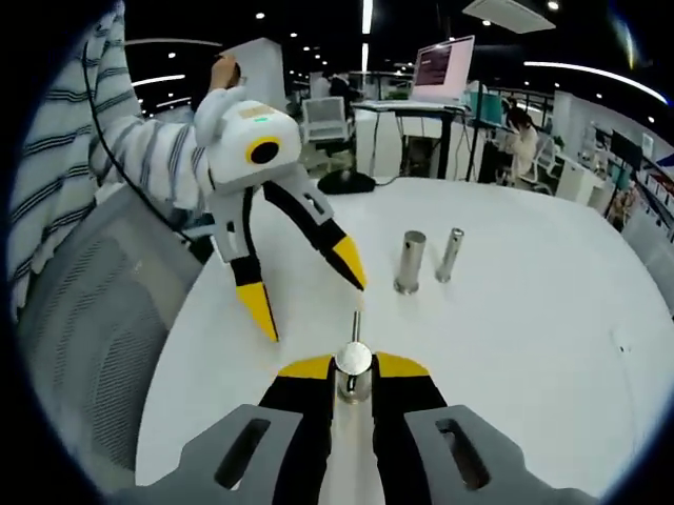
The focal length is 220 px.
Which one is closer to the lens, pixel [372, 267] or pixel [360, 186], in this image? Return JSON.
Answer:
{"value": "pixel [372, 267]"}
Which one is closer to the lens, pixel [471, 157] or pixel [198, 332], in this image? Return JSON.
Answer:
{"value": "pixel [198, 332]"}
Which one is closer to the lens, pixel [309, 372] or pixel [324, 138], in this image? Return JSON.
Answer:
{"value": "pixel [309, 372]"}
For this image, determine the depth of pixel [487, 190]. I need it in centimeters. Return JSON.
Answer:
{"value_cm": 43.0}
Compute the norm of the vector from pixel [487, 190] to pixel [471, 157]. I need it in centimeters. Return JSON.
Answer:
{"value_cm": 139.3}
